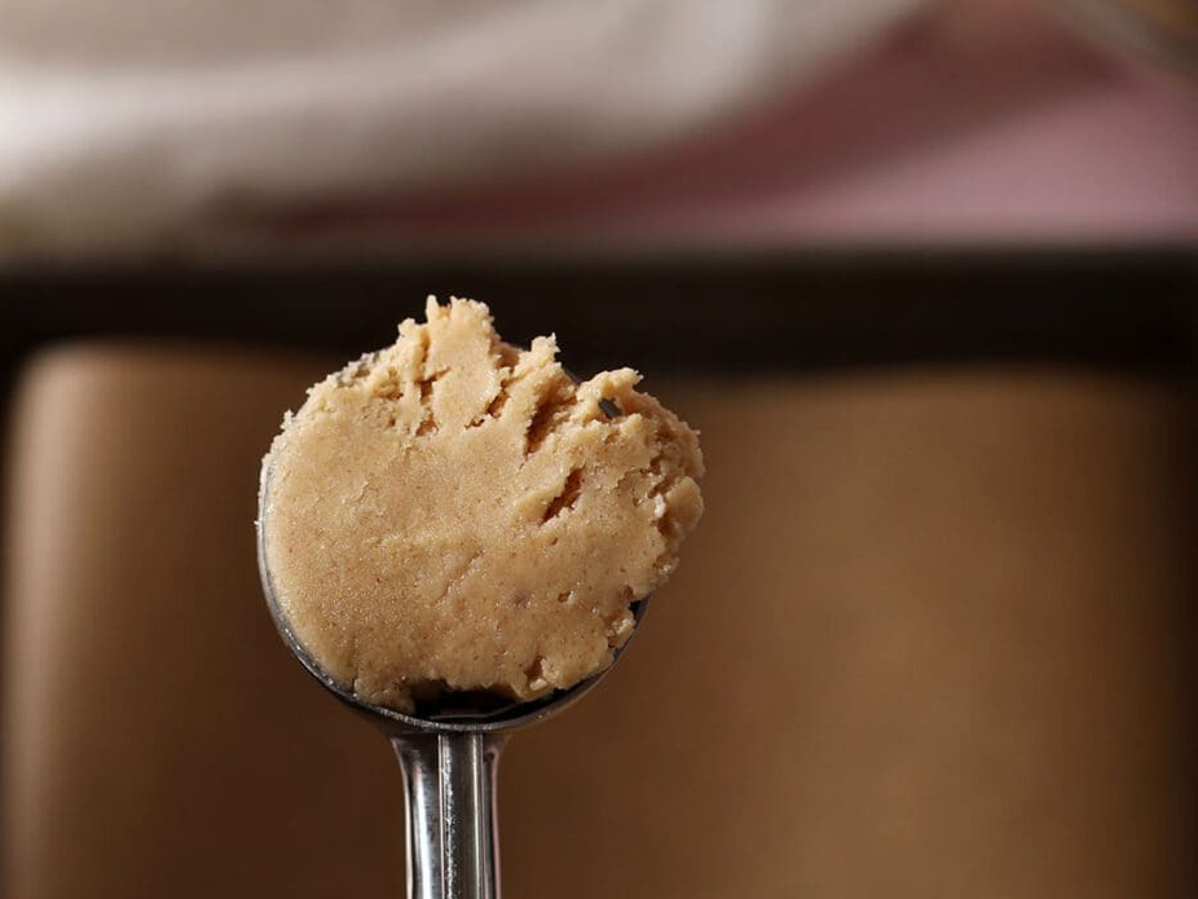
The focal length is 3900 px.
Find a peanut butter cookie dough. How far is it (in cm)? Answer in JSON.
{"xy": [470, 514], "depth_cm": 34.7}
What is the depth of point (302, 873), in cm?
48.9
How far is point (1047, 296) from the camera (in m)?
0.517
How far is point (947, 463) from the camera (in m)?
0.514
